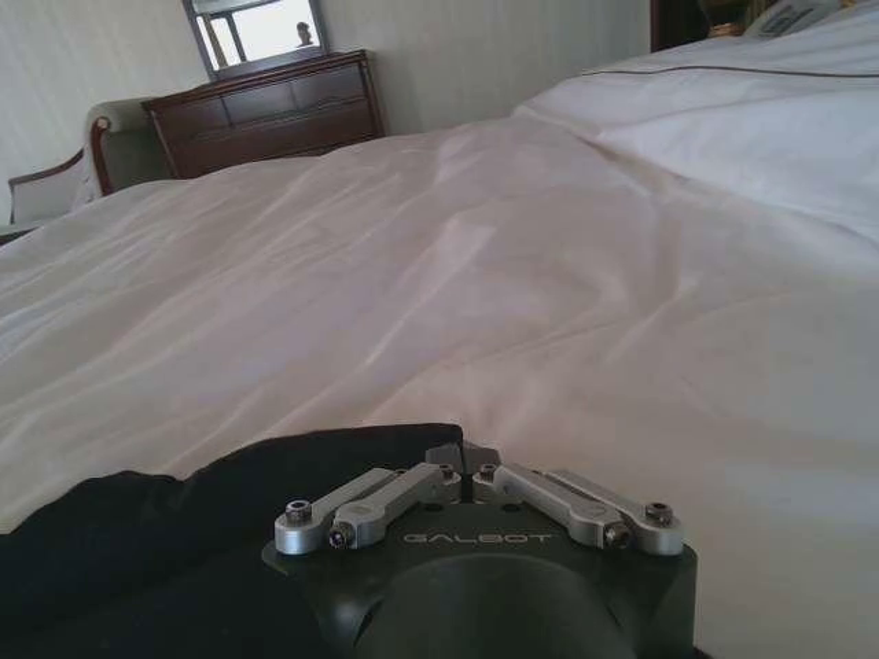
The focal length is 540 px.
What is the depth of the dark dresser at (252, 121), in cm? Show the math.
Physical size ~ 112.8 cm
Edges: (162, 143), (374, 93)
Size in pixels = sqrt((374 - 162)**2 + (143 - 93)**2) = 218 px
Distance from the camera = focal length * physical size / size in pixels = 540 * 112.8 / 218 = 279.4 cm
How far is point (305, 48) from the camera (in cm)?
295.6
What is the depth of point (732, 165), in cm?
49.5
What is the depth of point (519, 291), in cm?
38.8
